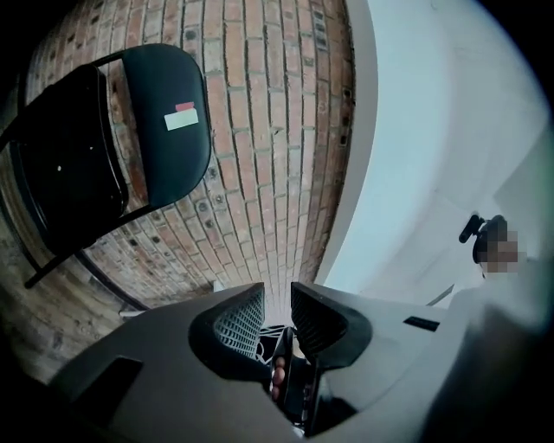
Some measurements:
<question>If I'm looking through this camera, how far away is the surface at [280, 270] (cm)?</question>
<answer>Around 80.0 cm</answer>
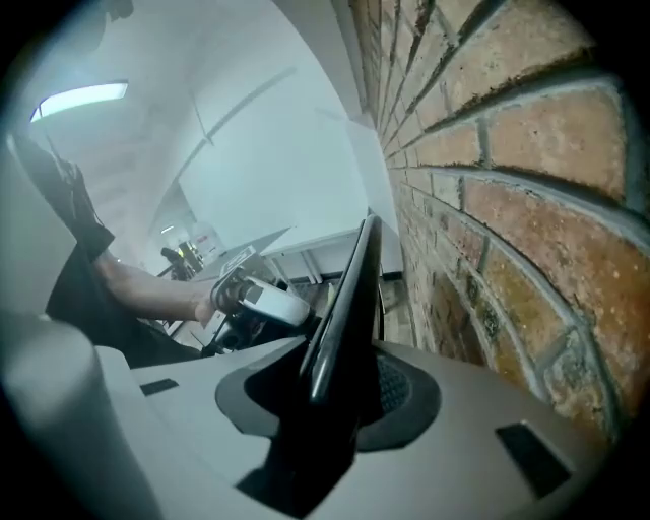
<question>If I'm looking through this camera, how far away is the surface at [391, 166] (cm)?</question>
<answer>Around 65.7 cm</answer>
